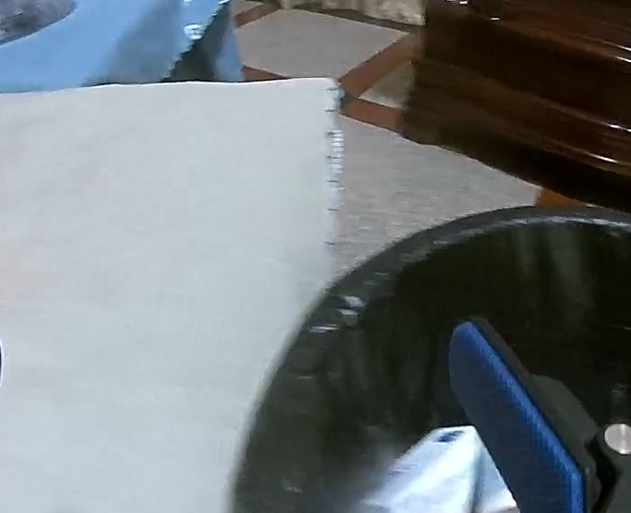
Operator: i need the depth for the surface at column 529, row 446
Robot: I'd estimate 0.083 meters.
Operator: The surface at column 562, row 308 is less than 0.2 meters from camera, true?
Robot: no
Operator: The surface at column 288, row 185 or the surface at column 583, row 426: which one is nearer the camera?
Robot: The surface at column 583, row 426, it seems.
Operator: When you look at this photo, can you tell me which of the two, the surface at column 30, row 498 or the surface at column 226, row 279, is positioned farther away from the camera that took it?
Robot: The surface at column 226, row 279 is further.
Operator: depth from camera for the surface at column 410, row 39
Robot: Maybe 1.899 meters.
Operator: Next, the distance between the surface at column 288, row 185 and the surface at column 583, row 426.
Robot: Approximately 0.336 meters.
